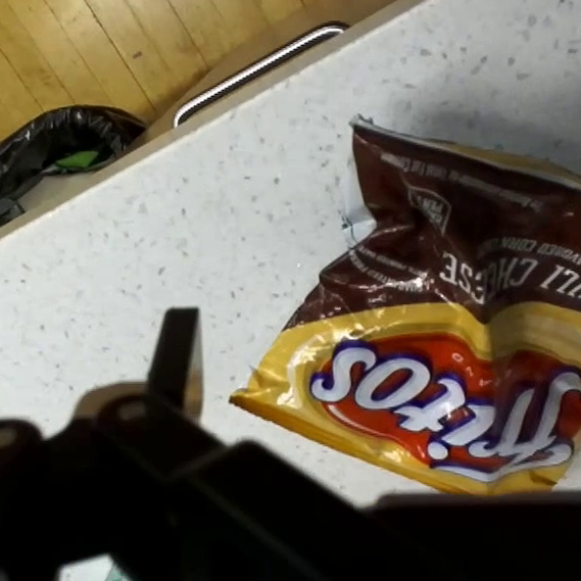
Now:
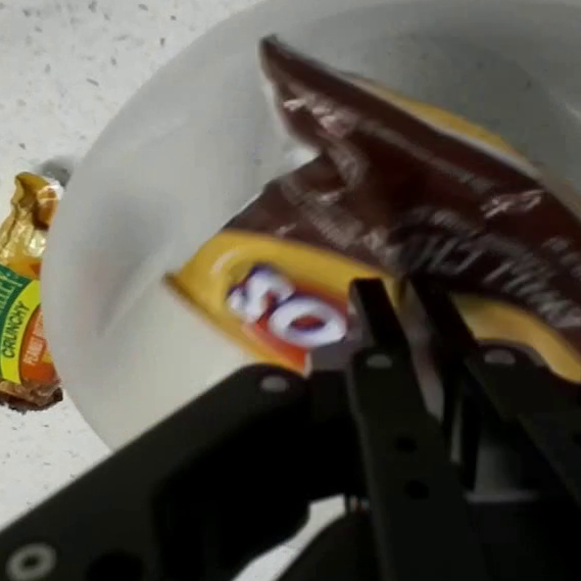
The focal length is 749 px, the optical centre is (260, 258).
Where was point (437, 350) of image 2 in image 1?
on the gripper
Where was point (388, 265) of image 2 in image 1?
moved
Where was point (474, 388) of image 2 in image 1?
on the gripper
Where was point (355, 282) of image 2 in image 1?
moved
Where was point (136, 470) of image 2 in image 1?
on the gripper
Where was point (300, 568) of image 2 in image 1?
on the gripper
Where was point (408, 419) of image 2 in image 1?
on the gripper
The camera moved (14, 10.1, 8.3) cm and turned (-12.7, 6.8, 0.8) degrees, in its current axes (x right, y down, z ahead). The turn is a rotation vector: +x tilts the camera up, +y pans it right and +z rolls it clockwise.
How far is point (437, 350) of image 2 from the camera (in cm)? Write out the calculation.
In image 1: it moves with the camera, so can't triangulate
Depth by eye ≈ 14.4 cm
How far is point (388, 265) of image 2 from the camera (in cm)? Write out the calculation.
In image 1: it moved, so can't triangulate
Depth by eye ≈ 15.7 cm
